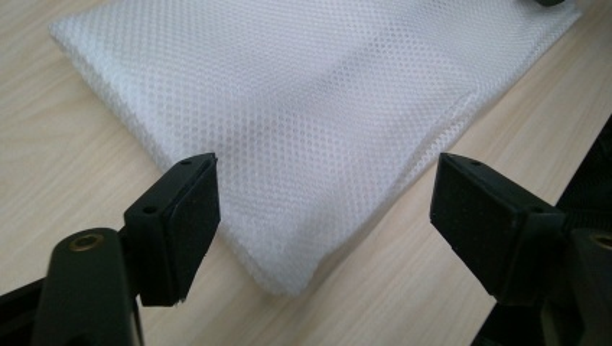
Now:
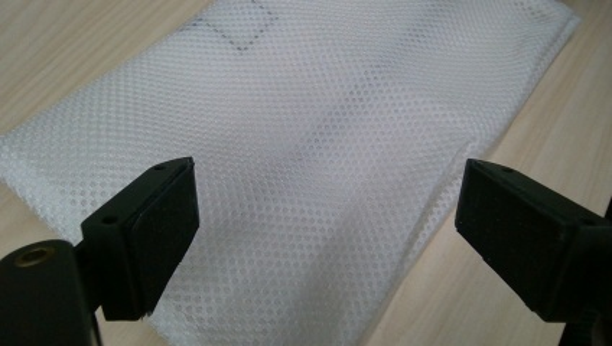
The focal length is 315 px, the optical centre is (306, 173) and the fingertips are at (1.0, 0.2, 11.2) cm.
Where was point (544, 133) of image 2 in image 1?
[534, 101]
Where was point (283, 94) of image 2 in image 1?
[315, 30]
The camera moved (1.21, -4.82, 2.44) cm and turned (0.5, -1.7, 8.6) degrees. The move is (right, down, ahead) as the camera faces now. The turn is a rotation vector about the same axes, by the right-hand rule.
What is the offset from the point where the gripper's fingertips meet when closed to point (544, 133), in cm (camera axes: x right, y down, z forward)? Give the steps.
In image 1: (534, 101)
Lens distortion: small
Without the rotation = (534, 101) rotated by (-0.5, 1.7, -8.6) degrees = (534, 68)
Shift in y = 68 - 133 = -65 px
Pixels from centre = 68 - 173 = -105 px
Depth = (focal length * move down - pixels from centre * move ahead) / shift = (315 * (-4.82) - (-105) * 2.44) / (-65) = (-1518.3 - (-256.2)) / (-65) = -1262.1 / (-65) = 19.4 cm
Right of the camera ~ 14.9 cm
Down from the camera ~ -2.5 cm
From the fingertips = (right, down, depth) - fingertips = (14.9, -2.5, 19.4) - (1.0, 0.2, 11.2) = (13.9, -2.7, 8.2) cm
If I closed now, would that point be between the fingertips? no
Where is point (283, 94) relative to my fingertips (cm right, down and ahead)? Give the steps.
In image 1: (315, 30)
Lens distortion: small
Without the rotation = (315, 30) rotated by (-0.5, 1.7, -8.6) degrees = (303, 33)
Shift in y = 33 - 94 = -61 px
Pixels from centre = 33 - 173 = -140 px
Depth = (focal length * move down - pixels from centre * move ahead) / shift = (315 * (-4.82) - (-140) * 2.44) / (-61) = (-1518.3 - (-341.6)) / (-61) = -1176.7 / (-61) = 19.3 cm
Right of the camera = (x - centre x) * depth / focal length = (283 - 306) * 19.3 / 315 = -1.4 cm
Down from the camera = (y - centre y) * depth / focal length = (94 - 173) * 19.3 / 315 = -4.8 cm
From the fingertips = (right, down, depth) - fingertips = (-1.4, -4.8, 19.3) - (1.0, 0.2, 11.2) = (-2.4, -5.0, 8.1) cm
If I closed now, would that point be between the fingertips? no
